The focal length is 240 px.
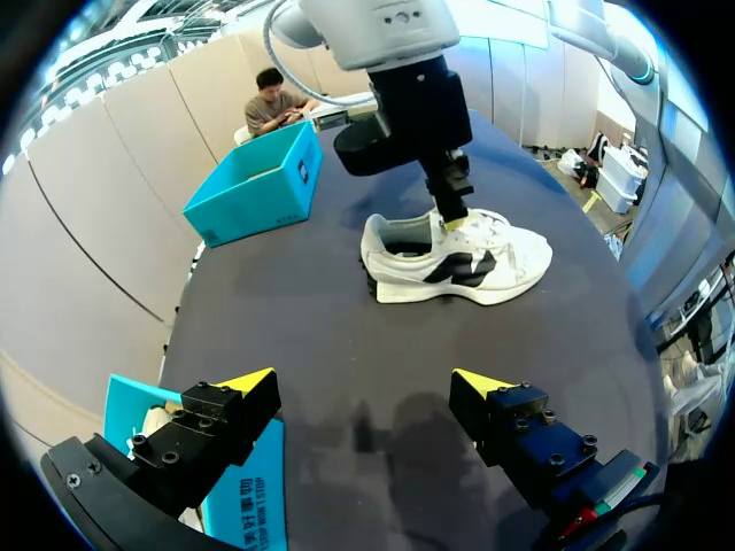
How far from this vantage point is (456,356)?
288mm

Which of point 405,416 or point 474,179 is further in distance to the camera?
point 474,179

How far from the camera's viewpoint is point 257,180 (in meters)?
0.42

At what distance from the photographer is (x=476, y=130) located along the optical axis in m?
0.67

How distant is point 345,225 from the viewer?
1.580 feet

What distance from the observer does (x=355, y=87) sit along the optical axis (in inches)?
68.12

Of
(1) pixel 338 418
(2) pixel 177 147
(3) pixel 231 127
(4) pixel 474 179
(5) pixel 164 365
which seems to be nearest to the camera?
(1) pixel 338 418

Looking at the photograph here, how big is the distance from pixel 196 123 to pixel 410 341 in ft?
8.73

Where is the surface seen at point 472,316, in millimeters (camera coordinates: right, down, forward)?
(150, 49, 314)

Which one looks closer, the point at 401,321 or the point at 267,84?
the point at 401,321

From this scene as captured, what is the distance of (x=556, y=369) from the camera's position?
9.28 inches

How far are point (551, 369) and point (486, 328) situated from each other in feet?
0.38

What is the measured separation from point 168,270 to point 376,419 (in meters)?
1.94

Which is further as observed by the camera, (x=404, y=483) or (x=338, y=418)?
(x=338, y=418)

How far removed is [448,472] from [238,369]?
1.120 feet

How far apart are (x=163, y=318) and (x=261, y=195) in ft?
5.20

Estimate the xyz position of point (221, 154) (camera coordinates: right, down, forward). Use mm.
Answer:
(-1493, -1318, 1940)

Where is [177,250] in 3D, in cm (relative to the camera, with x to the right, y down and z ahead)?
(-153.4, -25.1, 154.0)

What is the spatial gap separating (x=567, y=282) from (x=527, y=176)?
32.8 cm

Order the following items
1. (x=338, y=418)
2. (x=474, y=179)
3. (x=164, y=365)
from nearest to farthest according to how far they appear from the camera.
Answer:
(x=338, y=418) → (x=164, y=365) → (x=474, y=179)

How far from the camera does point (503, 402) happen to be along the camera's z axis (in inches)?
2.53

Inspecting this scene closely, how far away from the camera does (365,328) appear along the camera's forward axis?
0.34 metres

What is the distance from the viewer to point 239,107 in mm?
1678
